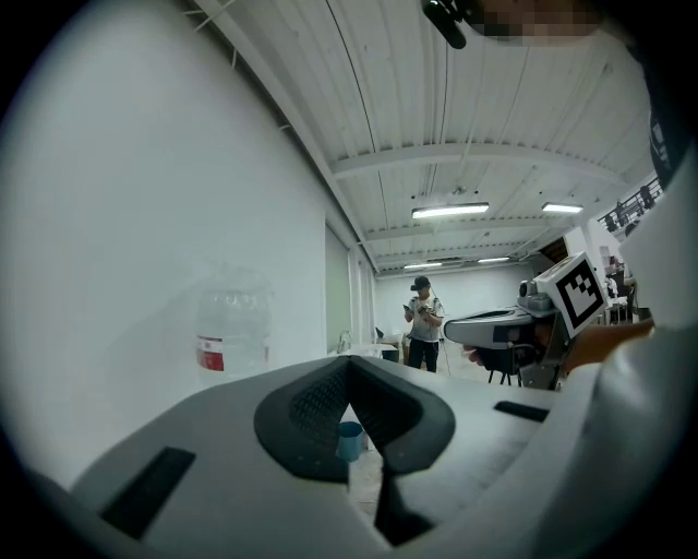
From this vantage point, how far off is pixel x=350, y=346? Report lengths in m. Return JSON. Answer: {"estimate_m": 1.94}
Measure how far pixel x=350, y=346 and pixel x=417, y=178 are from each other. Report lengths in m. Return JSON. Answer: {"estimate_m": 2.32}
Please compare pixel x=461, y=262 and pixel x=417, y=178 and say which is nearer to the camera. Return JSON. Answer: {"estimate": "pixel x=417, y=178"}
